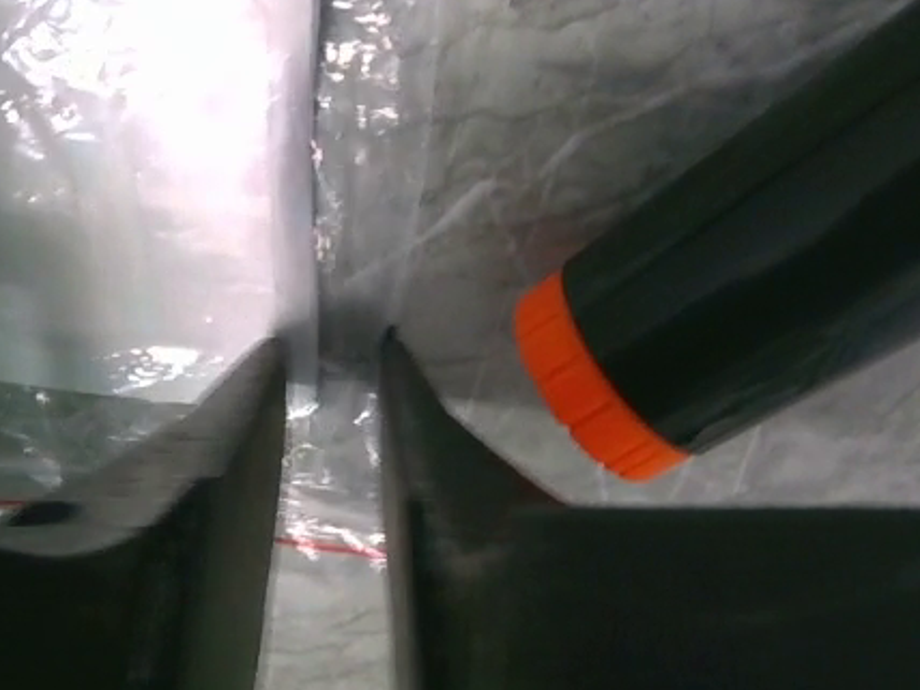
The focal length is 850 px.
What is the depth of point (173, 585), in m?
0.066
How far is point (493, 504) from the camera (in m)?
0.078
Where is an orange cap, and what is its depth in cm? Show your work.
Pixel: (581, 394)
Edge pixels: (523, 297), (651, 478)
Span in the image = sqrt((651 - 523)**2 + (478 - 297)**2) = 222 px
Real span ~ 3.0 cm
Depth = focal length * real span / span in the image = 850 * 3.0 / 222 = 11.5 cm
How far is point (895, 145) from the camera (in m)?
0.094
